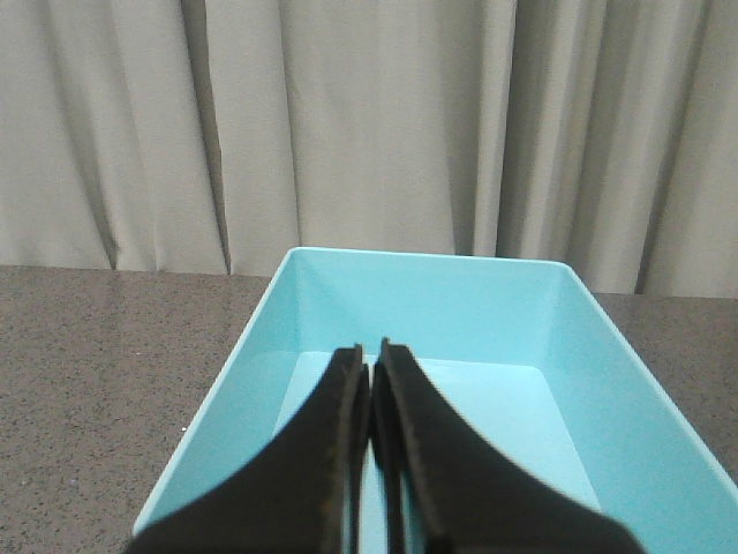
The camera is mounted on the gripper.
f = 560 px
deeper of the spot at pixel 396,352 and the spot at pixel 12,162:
spot at pixel 12,162
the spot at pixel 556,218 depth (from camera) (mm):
676
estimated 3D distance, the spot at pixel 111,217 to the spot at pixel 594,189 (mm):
569
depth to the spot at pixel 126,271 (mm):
687
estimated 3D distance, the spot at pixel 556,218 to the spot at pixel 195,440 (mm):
530
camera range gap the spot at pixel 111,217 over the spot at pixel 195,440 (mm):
414
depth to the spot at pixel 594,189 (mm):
664
